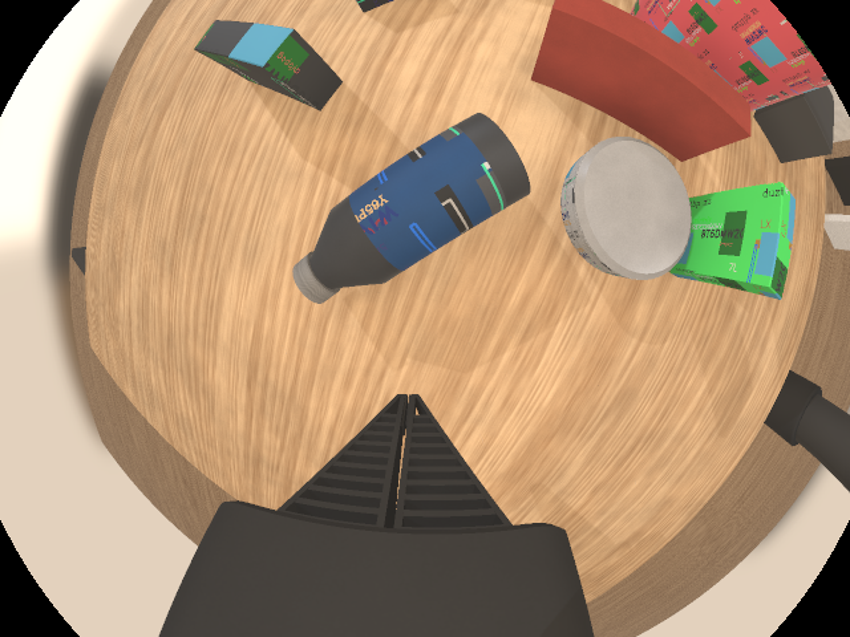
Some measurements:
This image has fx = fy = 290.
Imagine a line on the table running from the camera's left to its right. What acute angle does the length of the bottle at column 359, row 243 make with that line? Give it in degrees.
32 deg

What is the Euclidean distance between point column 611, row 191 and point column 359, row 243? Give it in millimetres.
135 mm

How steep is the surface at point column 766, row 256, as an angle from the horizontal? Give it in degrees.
89 deg

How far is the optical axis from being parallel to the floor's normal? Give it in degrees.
16 deg

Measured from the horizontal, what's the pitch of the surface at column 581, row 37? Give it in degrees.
90 deg

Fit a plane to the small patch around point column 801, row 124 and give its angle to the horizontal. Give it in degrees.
90 deg

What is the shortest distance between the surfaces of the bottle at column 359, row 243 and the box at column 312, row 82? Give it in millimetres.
88 mm

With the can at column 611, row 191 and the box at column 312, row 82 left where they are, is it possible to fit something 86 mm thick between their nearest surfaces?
yes

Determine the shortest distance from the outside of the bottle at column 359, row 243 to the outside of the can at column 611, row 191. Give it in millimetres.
25 mm

